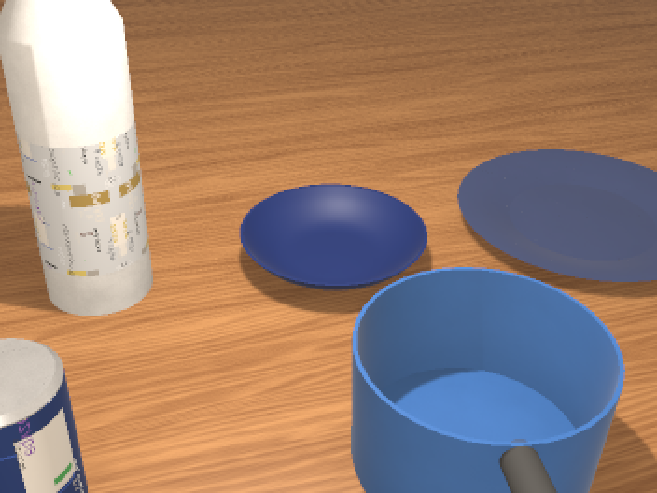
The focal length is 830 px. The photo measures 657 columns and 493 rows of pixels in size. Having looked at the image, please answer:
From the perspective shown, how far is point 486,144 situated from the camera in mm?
972

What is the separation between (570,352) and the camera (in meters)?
0.579

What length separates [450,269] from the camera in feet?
1.940

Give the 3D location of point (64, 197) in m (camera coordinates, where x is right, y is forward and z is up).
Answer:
(-0.199, 0.629, 0.038)

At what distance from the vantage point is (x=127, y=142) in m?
0.637

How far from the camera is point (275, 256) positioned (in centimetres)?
75.7

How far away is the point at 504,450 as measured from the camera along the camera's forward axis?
456mm

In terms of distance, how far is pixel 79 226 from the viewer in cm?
64.4

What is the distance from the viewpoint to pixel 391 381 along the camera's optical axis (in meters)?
0.623

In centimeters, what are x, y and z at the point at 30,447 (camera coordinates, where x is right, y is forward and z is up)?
(-16.3, 46.2, -11.0)

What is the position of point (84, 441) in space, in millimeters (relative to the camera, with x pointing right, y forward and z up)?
(-167, 578, -134)

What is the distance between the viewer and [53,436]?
47.3 centimetres
